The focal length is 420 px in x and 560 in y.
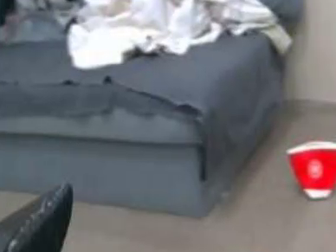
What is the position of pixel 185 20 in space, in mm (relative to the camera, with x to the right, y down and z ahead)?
(60, -246, 1383)

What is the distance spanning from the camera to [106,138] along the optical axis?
3.927 ft

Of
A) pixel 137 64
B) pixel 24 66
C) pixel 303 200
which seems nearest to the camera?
pixel 303 200

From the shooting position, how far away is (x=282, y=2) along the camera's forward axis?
1.508 metres

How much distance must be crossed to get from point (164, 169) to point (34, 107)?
0.438m

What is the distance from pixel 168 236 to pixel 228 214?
0.558 feet

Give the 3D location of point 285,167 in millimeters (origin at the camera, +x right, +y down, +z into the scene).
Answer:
(364, 97, 1287)

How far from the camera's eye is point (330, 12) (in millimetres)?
1547

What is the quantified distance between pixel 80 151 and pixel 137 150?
214 mm

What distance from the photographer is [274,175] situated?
4.136 ft

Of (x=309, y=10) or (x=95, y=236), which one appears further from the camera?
(x=309, y=10)

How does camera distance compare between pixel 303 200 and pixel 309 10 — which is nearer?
pixel 303 200

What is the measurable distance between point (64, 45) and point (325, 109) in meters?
1.009

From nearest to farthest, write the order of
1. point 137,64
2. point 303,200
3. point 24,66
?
point 303,200 < point 137,64 < point 24,66

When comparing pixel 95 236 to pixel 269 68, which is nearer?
pixel 95 236

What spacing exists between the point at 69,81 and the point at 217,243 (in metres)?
0.541

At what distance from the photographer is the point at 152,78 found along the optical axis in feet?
3.788

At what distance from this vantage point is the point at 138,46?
132.0 centimetres

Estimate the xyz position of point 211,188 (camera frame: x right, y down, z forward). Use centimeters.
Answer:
(12.1, 12.9, 114.5)

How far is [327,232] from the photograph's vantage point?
0.986 meters

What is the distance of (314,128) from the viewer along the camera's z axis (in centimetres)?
146.2

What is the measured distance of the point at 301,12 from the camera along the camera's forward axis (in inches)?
61.41

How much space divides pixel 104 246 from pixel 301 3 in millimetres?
960
